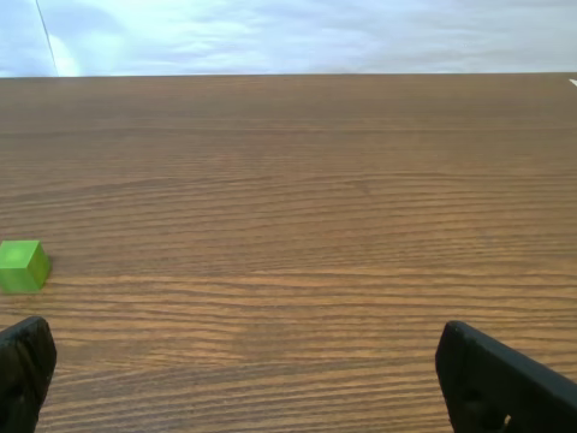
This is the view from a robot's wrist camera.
[request] How far past the fingertips, in the pointing direction, is the green cube?
[reply] Approximately 14.4 cm.
[request] What's the horizontal offset of the green cube from the tool tip in this view?
[reply] 15.5 cm to the left, approximately.
